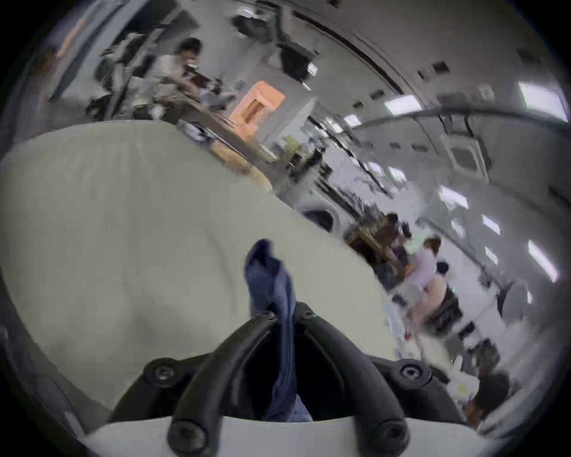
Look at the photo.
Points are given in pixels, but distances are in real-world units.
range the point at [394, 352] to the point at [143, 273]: 919 mm
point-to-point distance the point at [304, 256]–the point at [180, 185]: 554 mm
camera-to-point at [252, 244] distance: 525 mm
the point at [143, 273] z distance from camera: 223 mm
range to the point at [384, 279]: 1548 mm
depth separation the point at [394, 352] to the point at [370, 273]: 738 mm
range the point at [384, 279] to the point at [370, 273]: 488 mm
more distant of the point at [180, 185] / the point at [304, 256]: the point at [304, 256]
